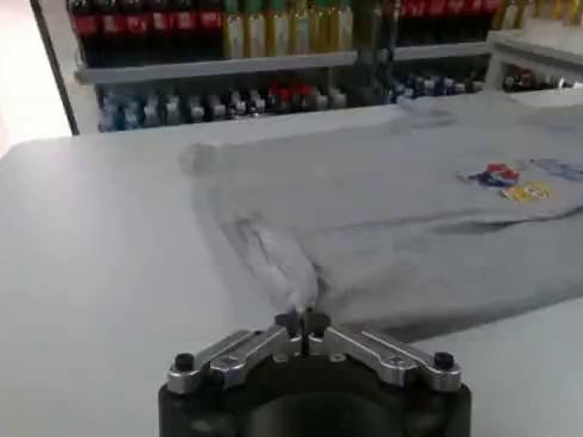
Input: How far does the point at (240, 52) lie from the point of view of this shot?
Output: around 48.4 in
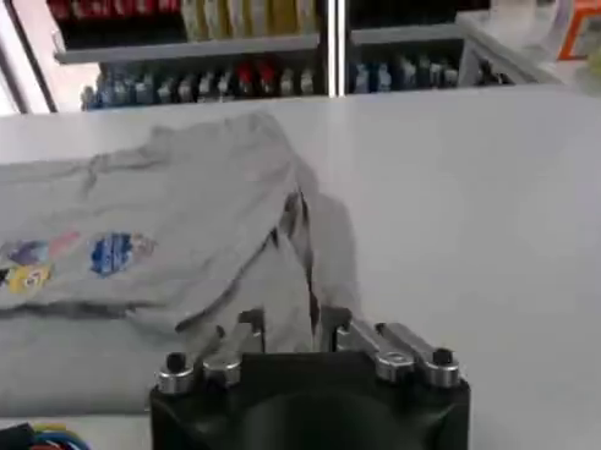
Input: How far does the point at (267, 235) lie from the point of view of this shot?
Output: around 14.6 in
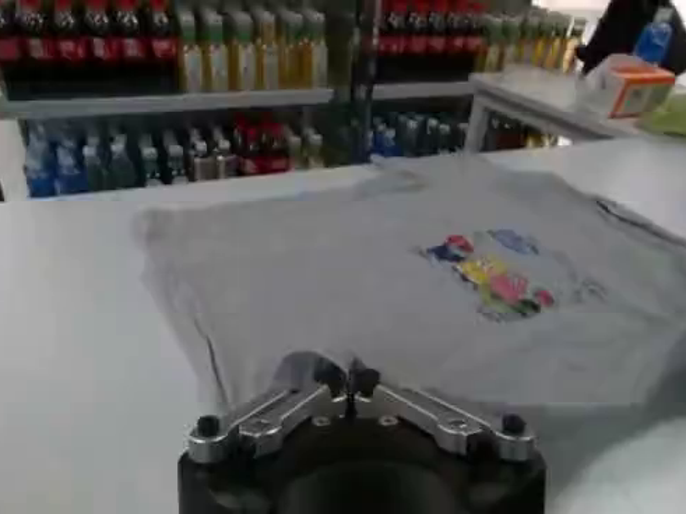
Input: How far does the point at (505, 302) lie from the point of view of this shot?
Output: around 16.9 in
